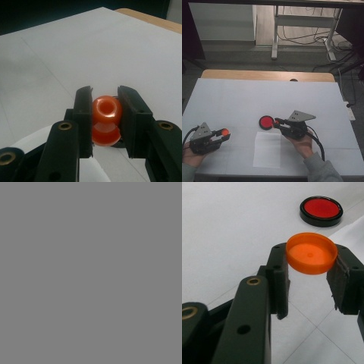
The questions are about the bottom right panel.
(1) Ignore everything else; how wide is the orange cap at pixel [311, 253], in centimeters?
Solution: 3.2 cm
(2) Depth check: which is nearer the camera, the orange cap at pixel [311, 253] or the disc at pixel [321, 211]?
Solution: the orange cap
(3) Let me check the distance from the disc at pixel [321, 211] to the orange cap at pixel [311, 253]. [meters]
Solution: 0.173 m
